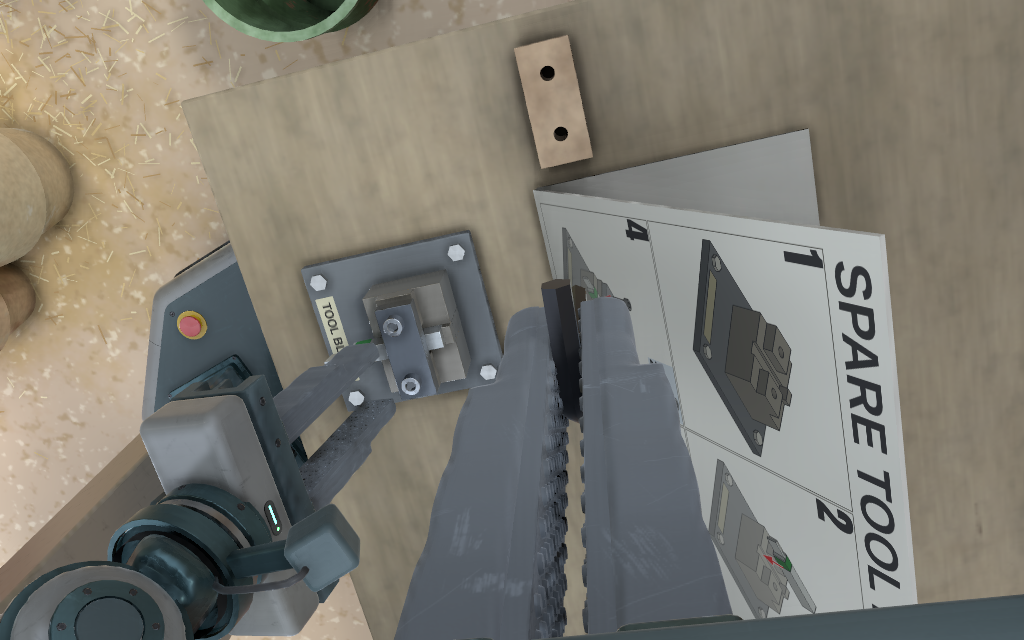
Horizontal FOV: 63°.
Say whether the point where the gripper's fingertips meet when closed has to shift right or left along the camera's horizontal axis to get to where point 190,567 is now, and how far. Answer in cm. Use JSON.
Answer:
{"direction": "left", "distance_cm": 15.1}

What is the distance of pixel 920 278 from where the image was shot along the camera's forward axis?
0.60 m

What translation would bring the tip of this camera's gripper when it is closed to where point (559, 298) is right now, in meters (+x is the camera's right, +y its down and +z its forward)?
(-0.006, -0.011, -0.036)

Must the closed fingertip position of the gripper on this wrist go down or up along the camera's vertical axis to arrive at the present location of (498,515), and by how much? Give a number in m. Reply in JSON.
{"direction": "down", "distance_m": 0.021}

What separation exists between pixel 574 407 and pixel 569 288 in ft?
0.09

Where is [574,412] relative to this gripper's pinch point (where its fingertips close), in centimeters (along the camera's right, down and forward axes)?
(-0.2, 1.3, -2.6)

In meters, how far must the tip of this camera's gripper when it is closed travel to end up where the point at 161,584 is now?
0.24

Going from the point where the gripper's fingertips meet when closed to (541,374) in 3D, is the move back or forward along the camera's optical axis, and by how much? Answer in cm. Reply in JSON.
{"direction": "back", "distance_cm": 4.3}

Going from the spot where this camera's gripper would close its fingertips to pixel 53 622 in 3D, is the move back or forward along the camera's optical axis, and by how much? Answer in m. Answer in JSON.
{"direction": "forward", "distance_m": 0.095}

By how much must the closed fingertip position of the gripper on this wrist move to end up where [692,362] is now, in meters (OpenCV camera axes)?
(0.089, 0.018, 0.274)

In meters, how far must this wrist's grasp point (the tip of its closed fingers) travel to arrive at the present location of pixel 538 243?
0.41

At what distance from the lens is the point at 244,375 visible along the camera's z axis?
1323 mm

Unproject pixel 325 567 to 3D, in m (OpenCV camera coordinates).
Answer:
(-0.077, 0.103, 0.345)

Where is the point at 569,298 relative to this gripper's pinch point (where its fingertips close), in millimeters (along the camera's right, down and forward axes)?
(-3, -11, -35)

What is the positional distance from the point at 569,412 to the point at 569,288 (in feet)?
0.10

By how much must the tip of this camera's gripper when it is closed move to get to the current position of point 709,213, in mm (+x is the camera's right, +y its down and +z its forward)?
(84, -60, 212)

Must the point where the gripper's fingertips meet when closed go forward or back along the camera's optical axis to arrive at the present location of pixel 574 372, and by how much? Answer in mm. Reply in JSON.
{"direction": "back", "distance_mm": 30}

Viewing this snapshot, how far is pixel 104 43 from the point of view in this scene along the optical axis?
142.3 cm

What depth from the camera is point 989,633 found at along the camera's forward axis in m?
0.07

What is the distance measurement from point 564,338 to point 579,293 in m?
0.09
